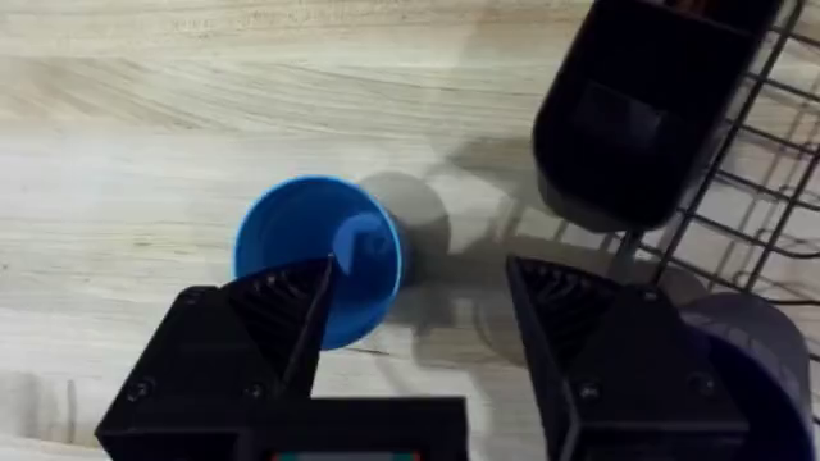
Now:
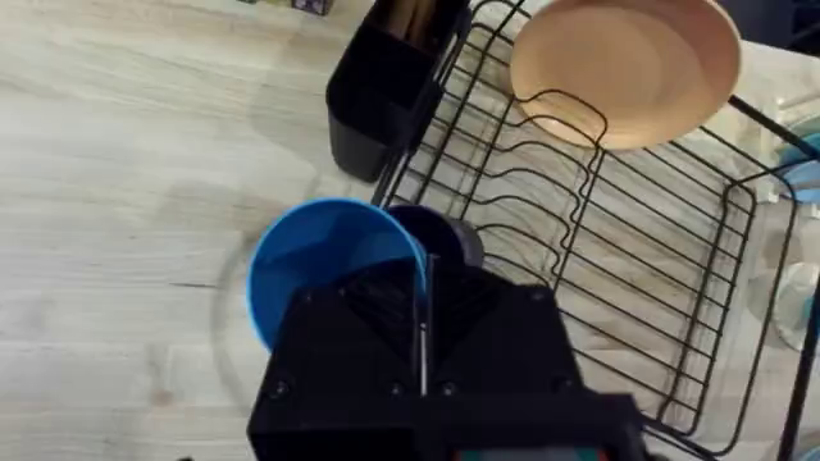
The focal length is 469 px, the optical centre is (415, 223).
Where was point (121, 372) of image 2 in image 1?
hidden
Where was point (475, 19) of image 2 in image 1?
out of view
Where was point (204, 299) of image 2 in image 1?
[379, 368]
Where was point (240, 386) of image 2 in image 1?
out of view
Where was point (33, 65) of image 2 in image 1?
[203, 99]
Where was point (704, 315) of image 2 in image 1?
out of view
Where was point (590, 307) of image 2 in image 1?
out of view
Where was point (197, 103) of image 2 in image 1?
[366, 123]
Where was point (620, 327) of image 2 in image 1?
out of view
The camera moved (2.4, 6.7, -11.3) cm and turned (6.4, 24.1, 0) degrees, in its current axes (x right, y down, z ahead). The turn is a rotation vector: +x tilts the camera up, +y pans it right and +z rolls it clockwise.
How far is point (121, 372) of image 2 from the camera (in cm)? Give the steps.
Same point in image 1: hidden, so can't triangulate
Depth by eye ≈ 34.6 cm
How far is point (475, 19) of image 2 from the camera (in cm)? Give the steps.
Same point in image 1: out of view, so can't triangulate
Depth by eye ≈ 45.9 cm
